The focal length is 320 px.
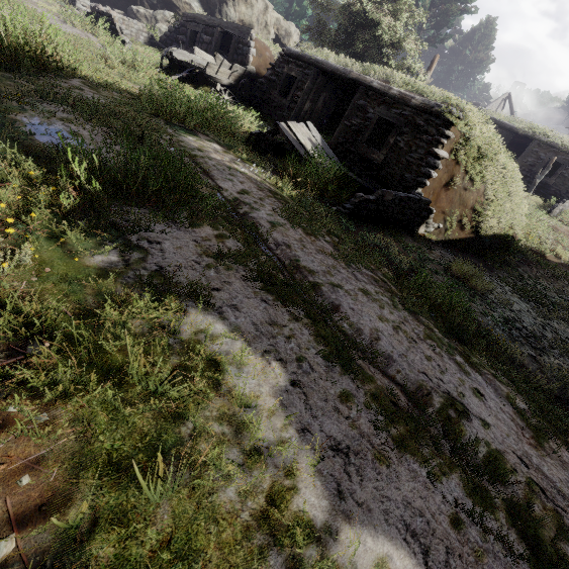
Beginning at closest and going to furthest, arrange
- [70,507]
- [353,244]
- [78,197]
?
[70,507] → [78,197] → [353,244]

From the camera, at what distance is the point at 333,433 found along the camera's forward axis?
2.29 metres

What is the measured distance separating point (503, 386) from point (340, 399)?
7.98ft

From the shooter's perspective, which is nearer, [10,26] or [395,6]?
[10,26]

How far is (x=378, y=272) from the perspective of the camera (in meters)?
5.01

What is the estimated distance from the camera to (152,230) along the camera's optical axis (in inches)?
129

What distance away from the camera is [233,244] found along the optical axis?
3.86m

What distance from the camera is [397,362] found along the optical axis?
11.0ft

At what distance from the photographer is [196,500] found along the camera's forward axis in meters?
1.73

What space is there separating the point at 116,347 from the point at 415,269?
5398mm

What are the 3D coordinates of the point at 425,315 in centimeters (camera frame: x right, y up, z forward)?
(191, -41, 431)

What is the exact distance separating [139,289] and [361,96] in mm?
10180

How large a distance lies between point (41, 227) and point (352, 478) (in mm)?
3139

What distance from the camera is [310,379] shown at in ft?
8.58

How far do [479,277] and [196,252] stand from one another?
650cm

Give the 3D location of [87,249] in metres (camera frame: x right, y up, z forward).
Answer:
(-1.69, 0.31, 2.84)

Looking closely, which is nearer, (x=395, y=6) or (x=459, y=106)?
(x=459, y=106)

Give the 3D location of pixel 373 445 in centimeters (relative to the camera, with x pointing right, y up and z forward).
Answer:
(64, -115, 236)

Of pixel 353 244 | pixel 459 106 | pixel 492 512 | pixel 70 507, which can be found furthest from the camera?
pixel 459 106

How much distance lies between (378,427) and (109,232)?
9.29 feet

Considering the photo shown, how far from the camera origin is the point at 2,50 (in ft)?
17.8

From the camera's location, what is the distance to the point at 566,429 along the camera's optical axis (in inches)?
136

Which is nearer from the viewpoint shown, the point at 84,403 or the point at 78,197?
the point at 84,403
